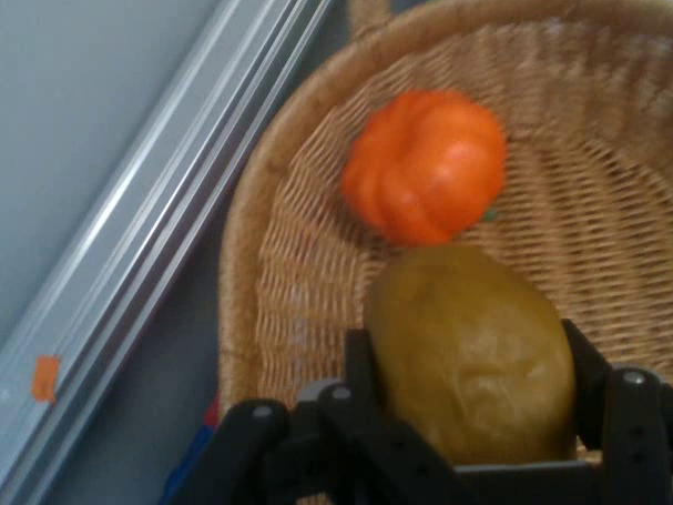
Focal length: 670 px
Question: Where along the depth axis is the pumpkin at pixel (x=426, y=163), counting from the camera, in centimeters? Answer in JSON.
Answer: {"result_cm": 30.7}

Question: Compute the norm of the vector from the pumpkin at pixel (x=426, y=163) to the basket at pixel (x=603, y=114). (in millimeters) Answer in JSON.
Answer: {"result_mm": 107}

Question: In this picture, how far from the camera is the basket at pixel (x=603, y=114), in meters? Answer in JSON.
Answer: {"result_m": 0.345}

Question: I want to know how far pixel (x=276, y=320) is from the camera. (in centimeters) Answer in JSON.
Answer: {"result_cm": 33.0}

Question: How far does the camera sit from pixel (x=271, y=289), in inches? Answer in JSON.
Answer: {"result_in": 13.1}

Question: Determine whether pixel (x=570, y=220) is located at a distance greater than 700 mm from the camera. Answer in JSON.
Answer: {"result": false}

